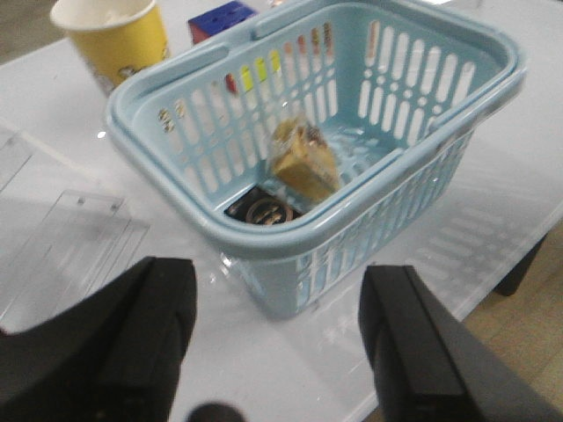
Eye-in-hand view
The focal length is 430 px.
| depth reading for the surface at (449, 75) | 55 cm |
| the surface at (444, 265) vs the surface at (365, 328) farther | the surface at (444, 265) |
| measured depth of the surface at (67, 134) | 62 cm |
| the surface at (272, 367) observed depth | 39 cm |
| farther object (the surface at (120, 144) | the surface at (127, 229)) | the surface at (127, 229) |
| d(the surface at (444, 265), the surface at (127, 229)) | 35 cm |
